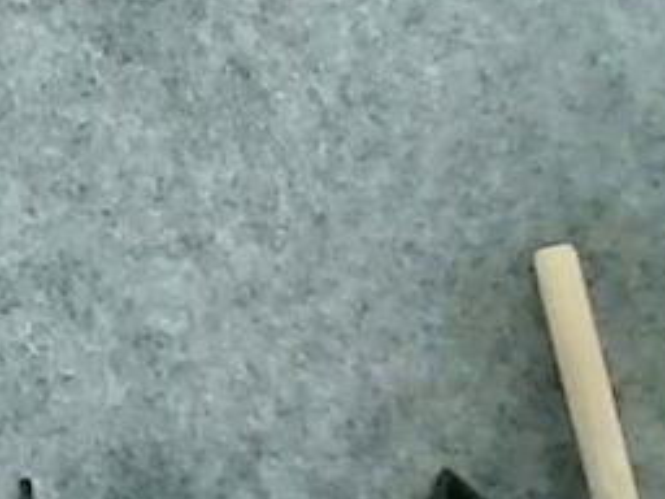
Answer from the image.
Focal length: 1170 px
### From the camera's point of view, is pixel (50, 388) or pixel (544, 175) farther away?
pixel (544, 175)

### Can you tell how far pixel (557, 123) is from the camera in mm?
174

### What's the distance to pixel (632, 385) from the camera position in mm?
171

### does pixel (567, 401) exceed 400 mm in distance from the camera
Yes or no?
no

### camera to pixel (559, 94) distance pls
Give it in mm.
175

### From where this photo was taken, how far away is pixel (74, 281) in mm?
153

### Straight-line distance, pixel (50, 388) to pixel (567, 401) in mm?
72

